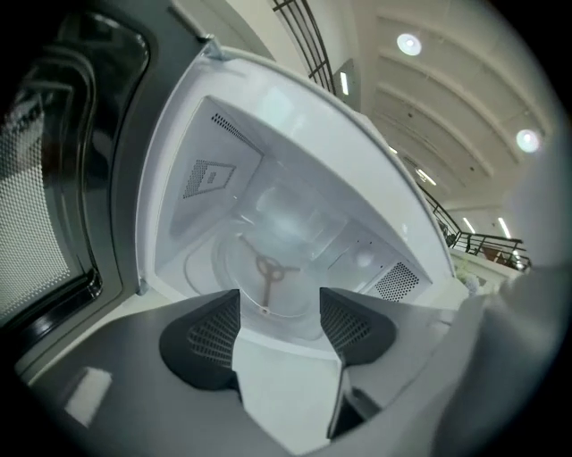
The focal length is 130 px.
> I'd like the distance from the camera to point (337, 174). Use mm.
70 mm.
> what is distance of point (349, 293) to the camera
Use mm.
76 mm.
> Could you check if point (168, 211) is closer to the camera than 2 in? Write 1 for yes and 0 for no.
0
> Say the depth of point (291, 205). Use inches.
13.8 in.
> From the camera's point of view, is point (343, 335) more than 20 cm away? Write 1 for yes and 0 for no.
0
